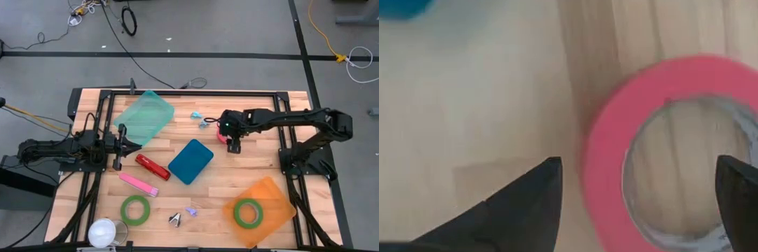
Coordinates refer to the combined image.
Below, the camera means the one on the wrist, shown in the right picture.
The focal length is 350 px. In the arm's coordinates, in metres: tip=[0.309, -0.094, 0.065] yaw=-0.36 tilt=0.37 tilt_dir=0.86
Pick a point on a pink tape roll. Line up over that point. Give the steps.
Pink tape roll: at (698, 173)
Where the gripper would land: (617, 150)
Error right in the image ≈ 0.049 m
Error up in the image ≈ -0.018 m
Image right, in the arm's axes = (cos(yaw), sin(yaw)) = (cos(-0.36), sin(-0.36)) = (0.936, -0.352)
Image up, in the arm's axes = (-sin(yaw), cos(yaw)) = (0.352, 0.936)
Move = error right · image right + error up · image up = 0.049 · (0.936, -0.352) + (-0.018) · (0.352, 0.936) = (0.040, -0.034) m
Target = tip + move = (0.309, -0.094) + (0.040, -0.034) = (0.349, -0.128) m
Distance to move = √(0.040² + (-0.034)²) = 0.052 m
Already lined up (within 0.02 m)? 0.052 ≥ 0.02, so no
